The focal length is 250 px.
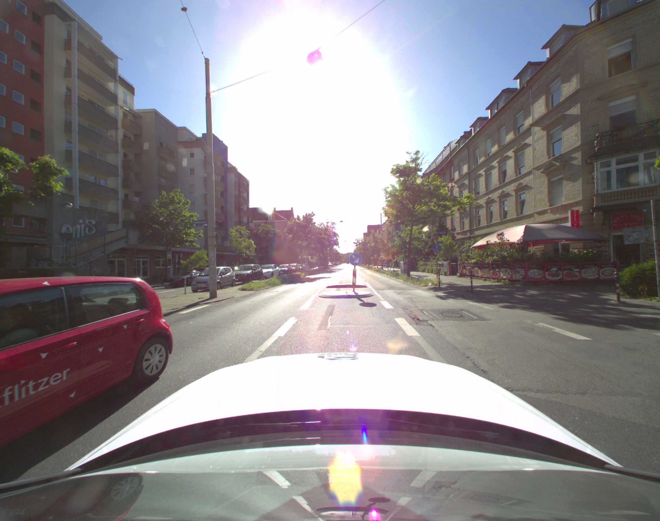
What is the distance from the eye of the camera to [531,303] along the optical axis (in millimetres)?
8338

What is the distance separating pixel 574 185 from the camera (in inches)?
652

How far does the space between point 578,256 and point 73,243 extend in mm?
31476

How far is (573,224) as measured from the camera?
52.6ft

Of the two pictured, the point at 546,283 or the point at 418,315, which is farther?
the point at 546,283

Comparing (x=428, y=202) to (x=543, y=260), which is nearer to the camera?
(x=543, y=260)

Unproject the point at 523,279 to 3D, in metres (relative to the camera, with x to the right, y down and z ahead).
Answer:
(10.26, 1.12, 13.39)

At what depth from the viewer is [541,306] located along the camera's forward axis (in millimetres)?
7832

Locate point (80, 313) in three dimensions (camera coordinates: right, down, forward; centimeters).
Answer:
(-297, 62, 288)

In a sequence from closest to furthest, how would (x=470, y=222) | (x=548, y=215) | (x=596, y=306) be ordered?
1. (x=596, y=306)
2. (x=548, y=215)
3. (x=470, y=222)

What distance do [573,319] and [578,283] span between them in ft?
33.6

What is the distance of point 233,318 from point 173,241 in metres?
26.8

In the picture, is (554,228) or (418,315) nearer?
(418,315)

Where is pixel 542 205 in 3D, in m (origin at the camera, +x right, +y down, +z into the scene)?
(16.26, -4.12, 19.34)

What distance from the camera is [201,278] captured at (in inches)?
628

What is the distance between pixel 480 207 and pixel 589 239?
14.3 m

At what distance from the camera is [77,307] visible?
2.81 metres

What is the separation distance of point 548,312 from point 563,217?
1515 centimetres

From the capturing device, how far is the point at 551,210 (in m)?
18.4

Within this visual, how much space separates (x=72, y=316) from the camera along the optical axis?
9.22ft

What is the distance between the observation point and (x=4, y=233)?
1431 cm

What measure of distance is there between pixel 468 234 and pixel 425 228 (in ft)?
43.2

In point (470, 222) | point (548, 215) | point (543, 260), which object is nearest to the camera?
point (543, 260)
